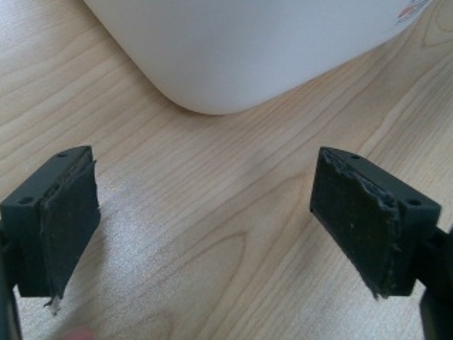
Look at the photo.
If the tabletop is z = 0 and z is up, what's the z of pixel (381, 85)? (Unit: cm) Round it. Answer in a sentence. Pixel (381, 85) is 0 cm above the tabletop.
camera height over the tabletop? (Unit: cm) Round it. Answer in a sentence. The camera is 11 cm above the tabletop.
